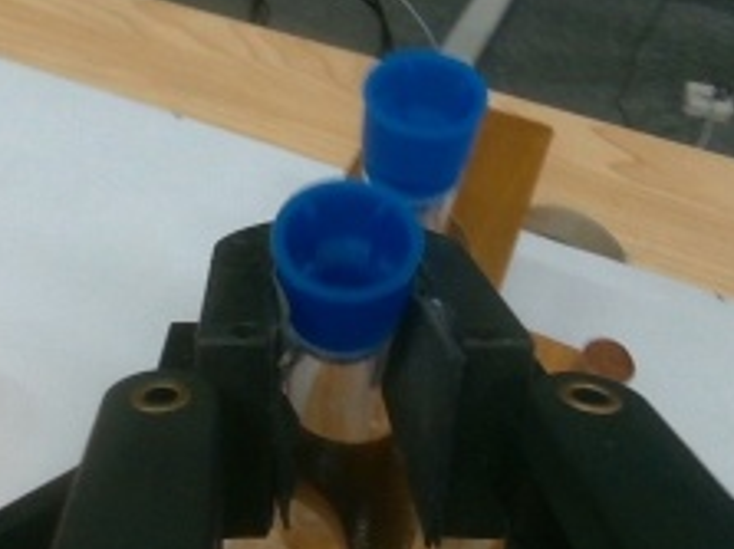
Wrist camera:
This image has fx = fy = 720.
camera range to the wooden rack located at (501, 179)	14.6 cm
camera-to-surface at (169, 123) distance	27.1 cm
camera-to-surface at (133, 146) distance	26.1 cm
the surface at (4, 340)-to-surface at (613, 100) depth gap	114.8 cm
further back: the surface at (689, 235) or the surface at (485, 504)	The surface at (689, 235)
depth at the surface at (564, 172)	30.6 cm
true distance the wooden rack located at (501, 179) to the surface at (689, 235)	17.3 cm
